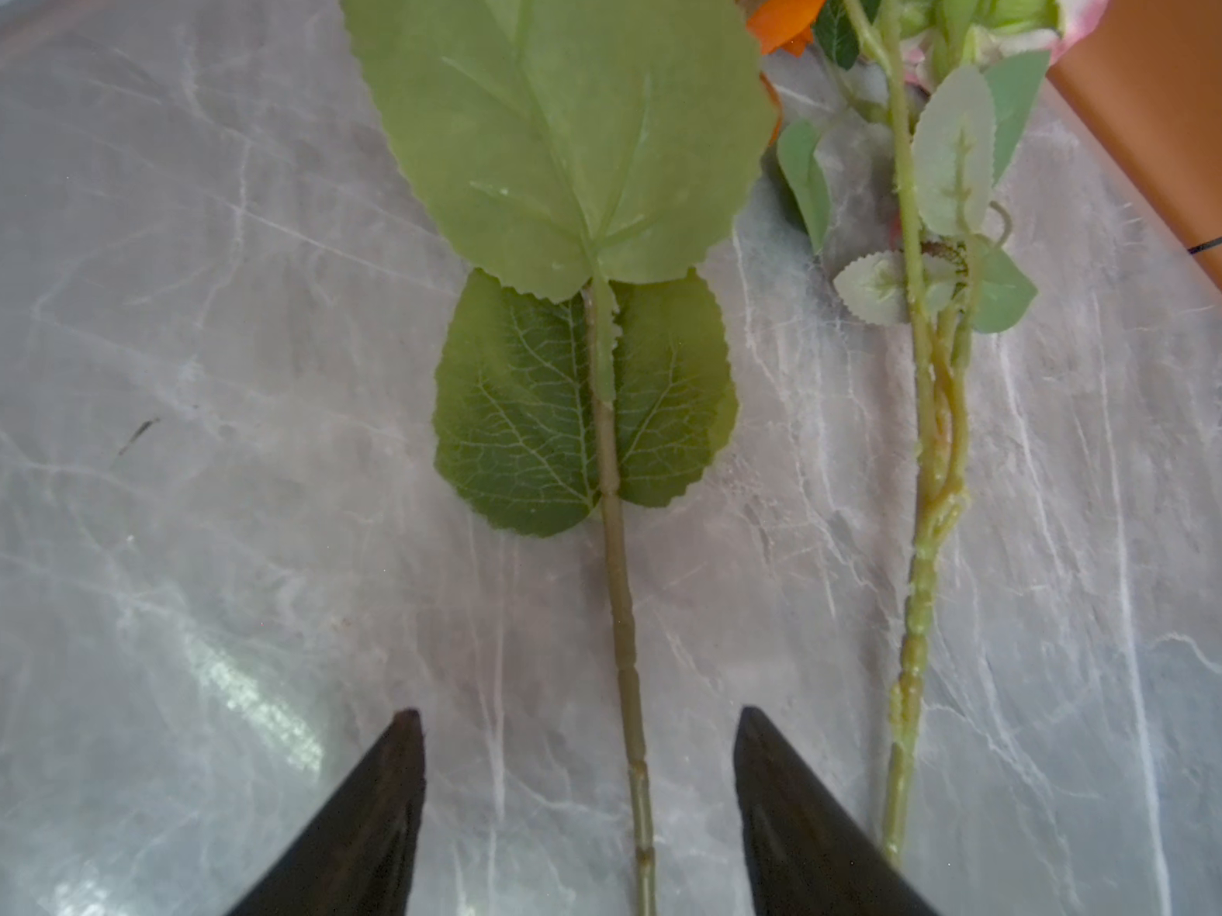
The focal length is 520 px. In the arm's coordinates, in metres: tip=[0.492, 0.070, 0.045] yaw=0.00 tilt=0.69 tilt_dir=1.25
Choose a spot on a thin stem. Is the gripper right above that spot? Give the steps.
Thin stem: pixel (597, 297)
Spot straight below the gripper: (545, 697)
Offset right in the image: about 0.006 m
Offset up in the image: about 0.081 m
Image right, in the arm's axes = (cos(yaw), sin(yaw)) = (cos(0.00), sin(0.00)) = (1.000, 0.000)
Image up, in the arm's axes = (-sin(yaw), cos(yaw)) = (0.000, 1.000)
Move = offset right * image right + offset up * image up = 0.006 * (1.000, 0.000) + 0.081 * (0.000, 1.000) = (0.006, 0.081) m
Target = tip + move = (0.492, 0.070) + (0.006, 0.081) = (0.498, 0.151) m
Distance to move = sqrt(0.006^2 + 0.081^2) = 0.081 m
Lined up (within 0.02 m)? 0.081 >= 0.02, so no
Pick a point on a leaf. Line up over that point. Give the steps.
Leaf: pixel (954, 132)
Spot straight below the gripper: (545, 697)
Offset right in the image: about 0.101 m
Offset up in the image: about 0.131 m
Image right, in the arm's axes = (cos(yaw), sin(yaw)) = (cos(0.00), sin(0.00)) = (1.000, 0.000)
Image up, in the arm's axes = (-sin(yaw), cos(yaw)) = (0.000, 1.000)
Move = offset right * image right + offset up * image up = 0.101 * (1.000, 0.000) + 0.131 * (0.000, 1.000) = (0.101, 0.131) m
Target = tip + move = (0.492, 0.070) + (0.101, 0.131) = (0.593, 0.201) m
Distance to move = sqrt(0.101^2 + 0.131^2) = 0.165 m
Lined up to begin with (within 0.02 m)? 0.165 >= 0.02, so no
